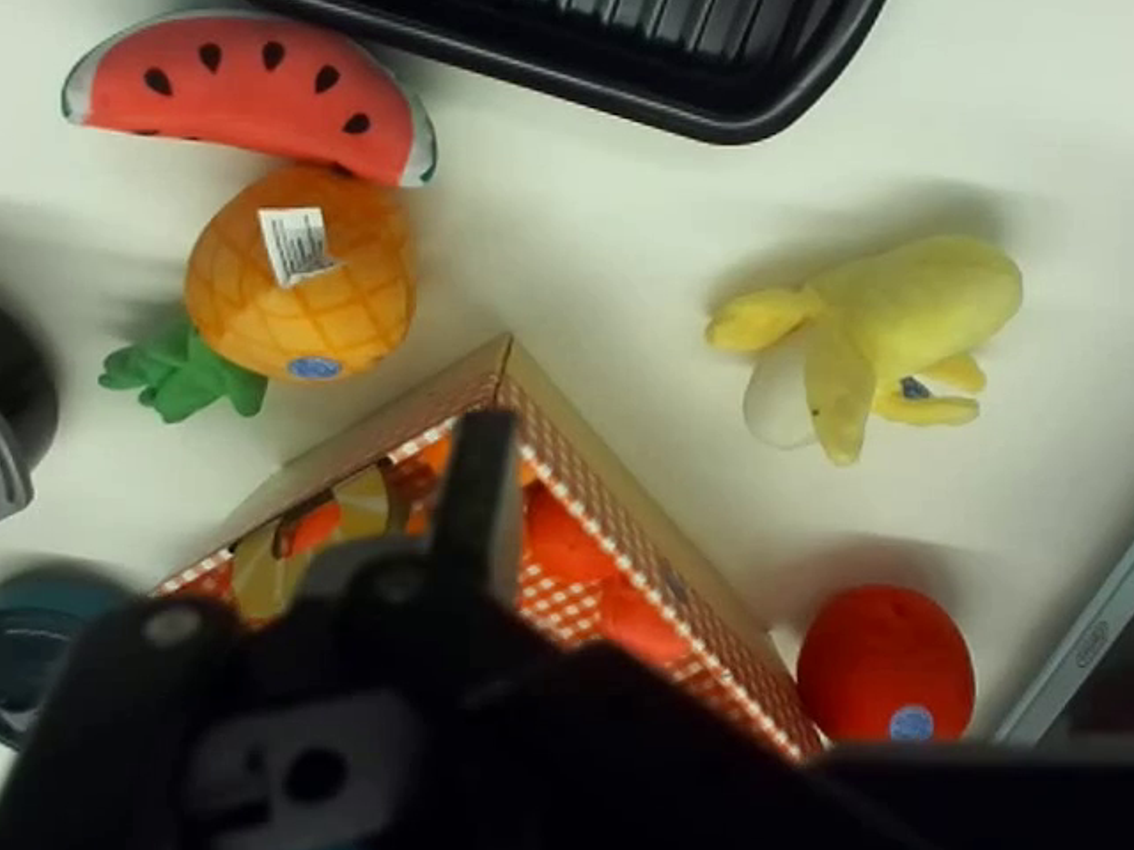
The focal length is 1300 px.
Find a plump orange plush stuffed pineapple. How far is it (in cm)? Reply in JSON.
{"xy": [302, 314], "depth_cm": 47.4}
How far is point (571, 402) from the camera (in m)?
0.59
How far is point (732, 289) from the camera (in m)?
0.56
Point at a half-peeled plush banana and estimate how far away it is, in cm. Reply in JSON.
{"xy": [913, 309], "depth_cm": 51.1}
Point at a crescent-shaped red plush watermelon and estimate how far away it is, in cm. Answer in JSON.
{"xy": [254, 89], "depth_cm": 47.8}
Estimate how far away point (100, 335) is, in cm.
59.2
